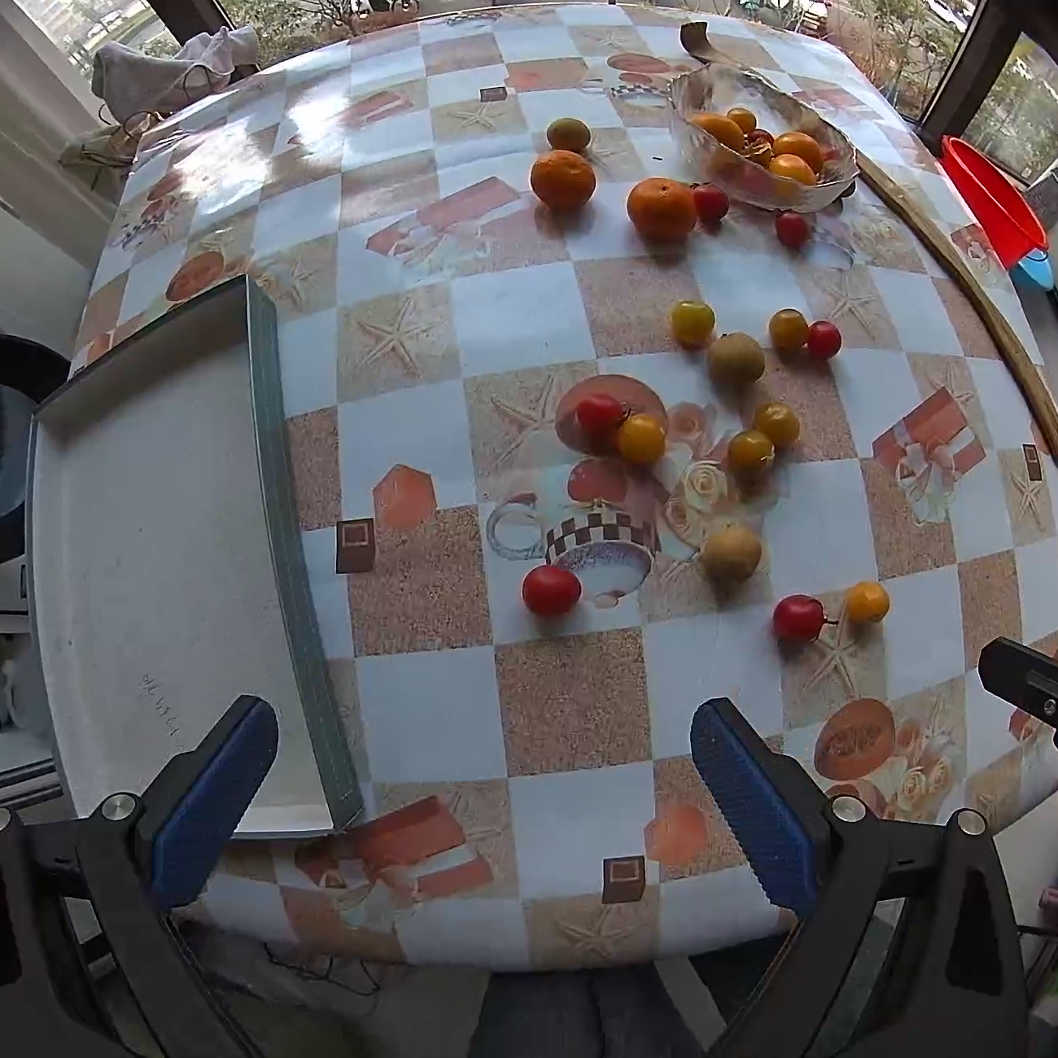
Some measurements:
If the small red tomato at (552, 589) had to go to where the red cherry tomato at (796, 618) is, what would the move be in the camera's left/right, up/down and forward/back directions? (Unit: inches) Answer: 4.2 right, 0.5 down, 0.7 back
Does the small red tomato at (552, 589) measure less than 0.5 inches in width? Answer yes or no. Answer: No.
